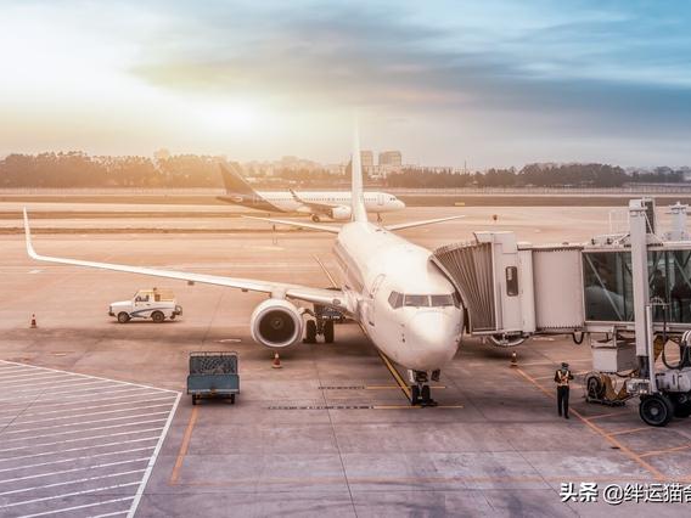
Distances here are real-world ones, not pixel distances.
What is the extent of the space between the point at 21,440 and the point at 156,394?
591cm

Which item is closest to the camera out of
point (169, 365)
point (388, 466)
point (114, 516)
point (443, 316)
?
point (114, 516)

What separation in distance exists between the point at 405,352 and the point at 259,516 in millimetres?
8598

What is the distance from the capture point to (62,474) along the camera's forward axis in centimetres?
2076

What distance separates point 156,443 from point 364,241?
706 inches

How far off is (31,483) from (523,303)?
15223 millimetres

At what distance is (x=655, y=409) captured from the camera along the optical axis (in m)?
25.4

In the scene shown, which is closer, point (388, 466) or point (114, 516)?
point (114, 516)

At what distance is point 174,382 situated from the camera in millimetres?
30713

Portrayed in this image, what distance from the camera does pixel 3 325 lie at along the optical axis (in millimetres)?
42547

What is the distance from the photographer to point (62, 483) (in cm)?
2015

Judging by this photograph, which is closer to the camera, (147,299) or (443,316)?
(443,316)

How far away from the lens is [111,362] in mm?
33980

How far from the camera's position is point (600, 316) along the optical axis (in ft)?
88.7

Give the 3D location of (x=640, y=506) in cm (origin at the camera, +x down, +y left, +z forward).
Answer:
(544, -648, 1910)

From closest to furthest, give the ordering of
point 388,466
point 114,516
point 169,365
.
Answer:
1. point 114,516
2. point 388,466
3. point 169,365

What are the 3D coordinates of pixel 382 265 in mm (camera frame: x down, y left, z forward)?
(238, -1316, 30673)

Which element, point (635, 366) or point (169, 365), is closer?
point (635, 366)

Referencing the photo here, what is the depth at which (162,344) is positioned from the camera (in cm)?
3794

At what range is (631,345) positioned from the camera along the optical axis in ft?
89.8

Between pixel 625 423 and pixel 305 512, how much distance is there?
38.3ft

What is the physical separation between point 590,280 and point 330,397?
921 cm

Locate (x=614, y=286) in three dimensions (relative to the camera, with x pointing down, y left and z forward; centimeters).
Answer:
(85, -831, 2679)
